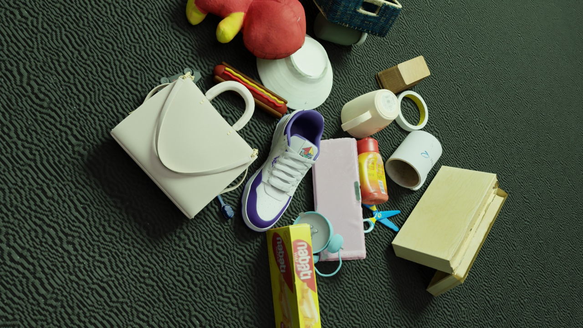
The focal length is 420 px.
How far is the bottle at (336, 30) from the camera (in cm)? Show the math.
Endpoints: (314, 21), (363, 42)
Real span ≈ 11.4 cm
Span in pixels = √((363 − 314)² + (42 − 21)²) = 53 px
Distance = focal length × real span ÷ span in pixels = 420 × 11.4 ÷ 53 = 90.3 cm
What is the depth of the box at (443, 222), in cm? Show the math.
Endpoints: (498, 180), (426, 290)
Real span ≈ 27.9 cm
Span in pixels = √((498 − 426)² + (290 − 180)²) = 131 px
Distance = focal length × real span ÷ span in pixels = 420 × 27.9 ÷ 131 = 89.5 cm
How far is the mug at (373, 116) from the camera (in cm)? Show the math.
Endpoints: (341, 127), (397, 99)
Real span ≈ 12.7 cm
Span in pixels = √((397 − 341)² + (127 − 99)²) = 63 px
Distance = focal length × real span ÷ span in pixels = 420 × 12.7 ÷ 63 = 84.7 cm
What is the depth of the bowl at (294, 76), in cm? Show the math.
Endpoints: (262, 84), (327, 53)
Real span ≈ 14.2 cm
Span in pixels = √((327 − 262)² + (84 − 53)²) = 72 px
Distance = focal length × real span ÷ span in pixels = 420 × 14.2 ÷ 72 = 82.8 cm
